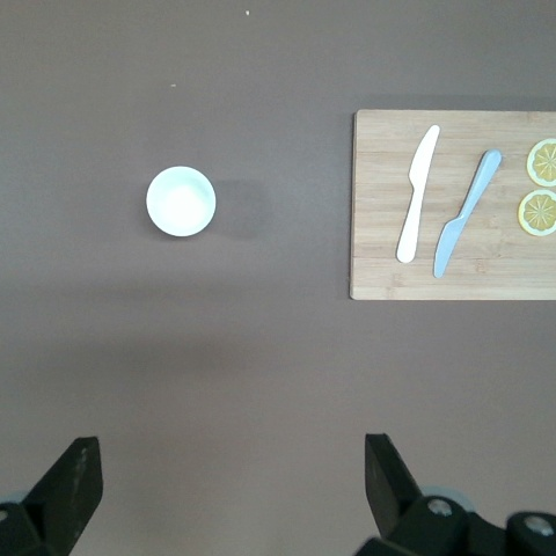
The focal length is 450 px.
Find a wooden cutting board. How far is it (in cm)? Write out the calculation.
Location: (499, 261)
Edge pixels: (482, 299), (484, 112)
Size in the image = √((484 - 482)² + (299 - 112)²) = 187 px
Real size ≈ 23.8 cm
Depth = focal length · real size / size in the image = 450 · 23.8 / 187 = 57.3 cm
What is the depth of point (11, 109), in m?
0.56
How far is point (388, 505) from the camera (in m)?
0.12
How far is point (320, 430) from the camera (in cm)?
61.2
